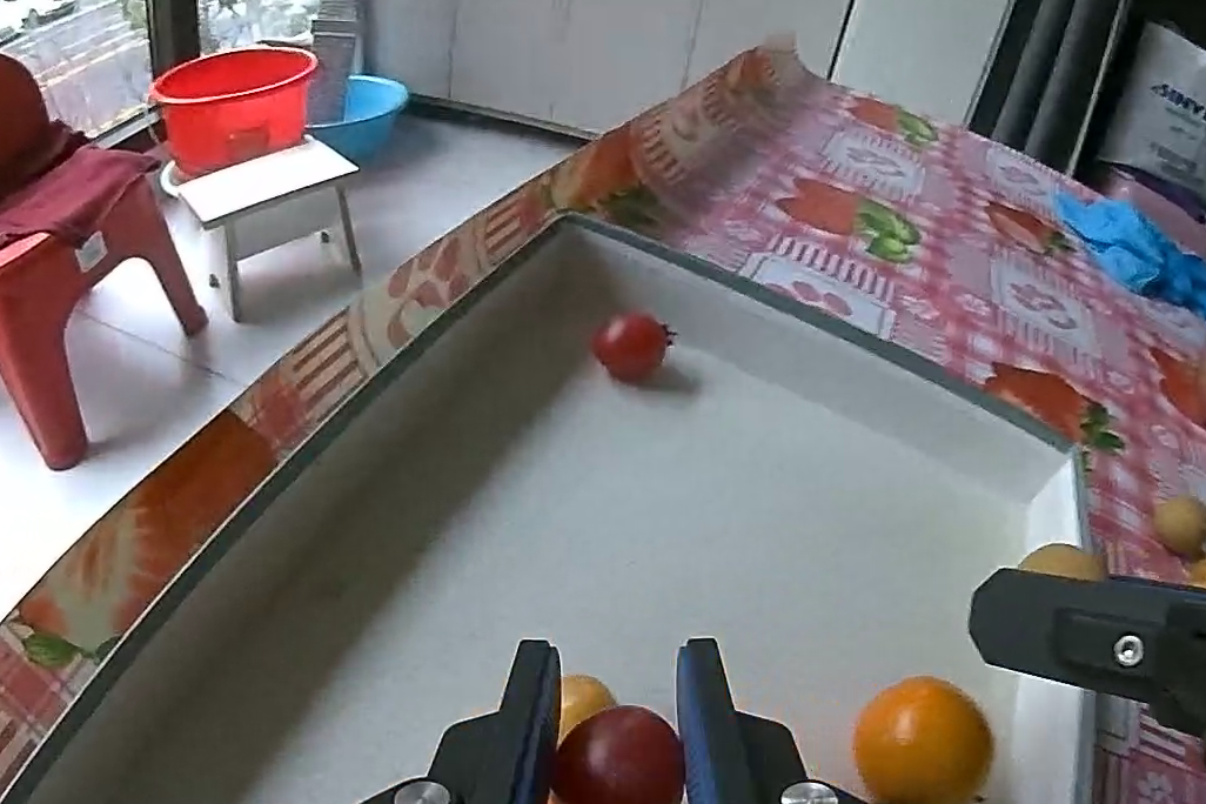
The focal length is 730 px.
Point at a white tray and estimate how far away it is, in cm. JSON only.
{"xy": [428, 562], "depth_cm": 18.8}
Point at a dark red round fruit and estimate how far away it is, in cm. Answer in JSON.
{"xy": [621, 776], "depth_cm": 9.9}
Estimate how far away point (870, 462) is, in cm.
24.6
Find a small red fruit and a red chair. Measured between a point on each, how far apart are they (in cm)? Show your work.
Small red fruit: at (635, 344), depth ≈ 24.0 cm
Red chair: at (37, 334), depth ≈ 70.0 cm
Offset in the image plane ≈ 77.3 cm
Depth offset = 70.0 - 24.0 = 46.0 cm
Total distance = √(offset in the image plane² + depth offset²) = √(77.3² + 46.0²) = 90.0 cm
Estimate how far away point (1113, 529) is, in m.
0.252
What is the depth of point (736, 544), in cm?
21.1
